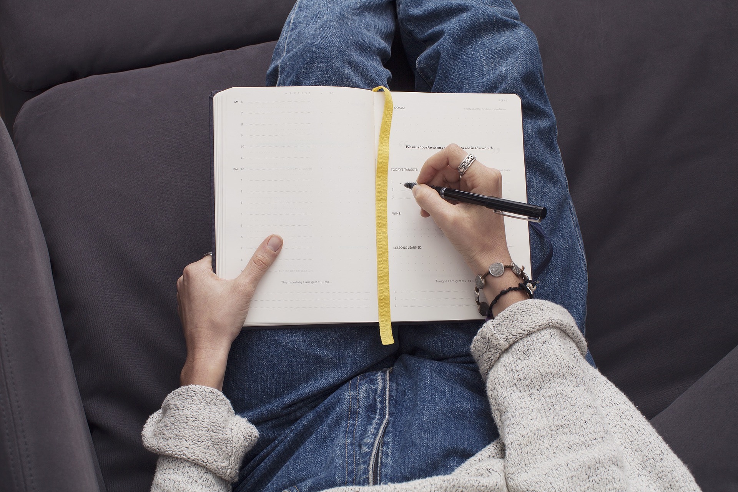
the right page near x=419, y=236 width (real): 14 cm
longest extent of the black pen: 12 cm
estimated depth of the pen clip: 52 cm
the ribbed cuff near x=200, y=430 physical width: 9 cm
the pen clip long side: 4 cm
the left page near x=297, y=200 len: 23 cm
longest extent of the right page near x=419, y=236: 22 cm
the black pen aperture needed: 1 cm
